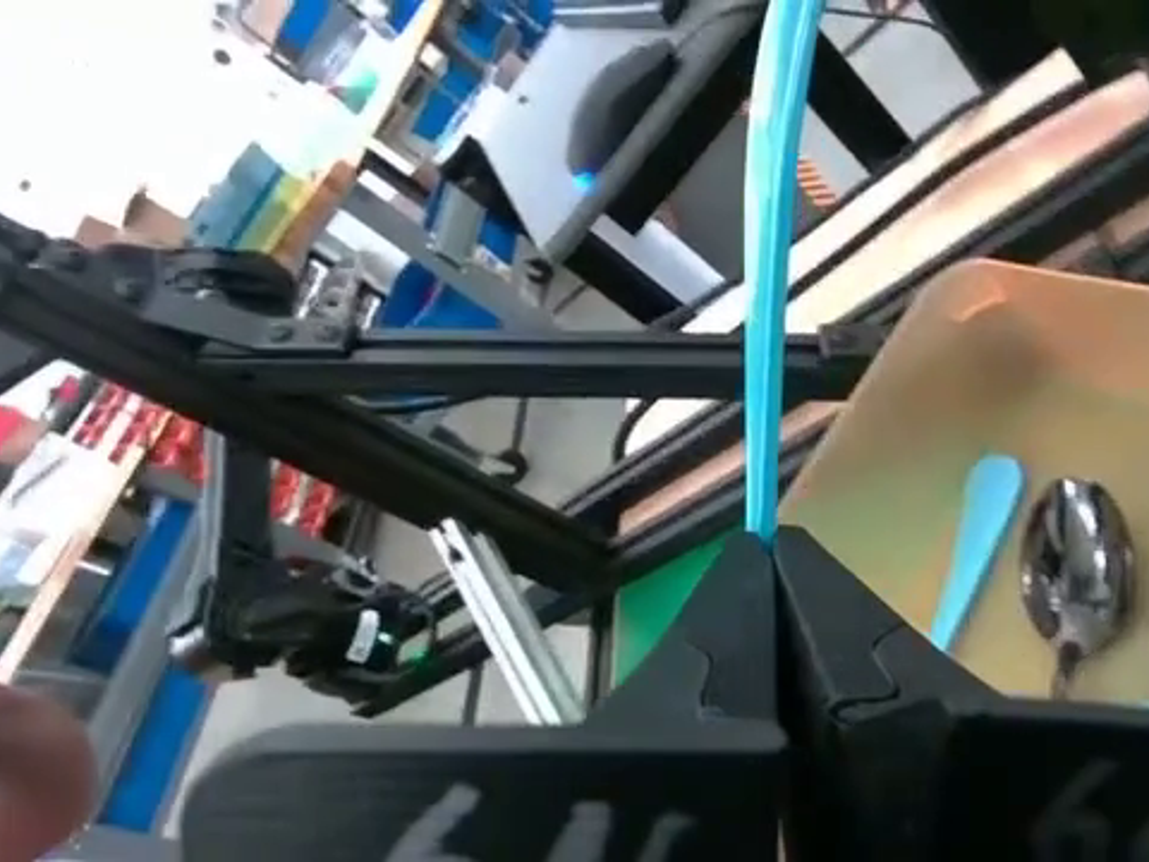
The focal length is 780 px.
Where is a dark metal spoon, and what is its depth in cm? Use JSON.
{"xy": [1075, 554], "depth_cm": 23.2}
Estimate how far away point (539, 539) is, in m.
0.394
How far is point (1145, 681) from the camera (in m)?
0.214
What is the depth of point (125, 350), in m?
0.292
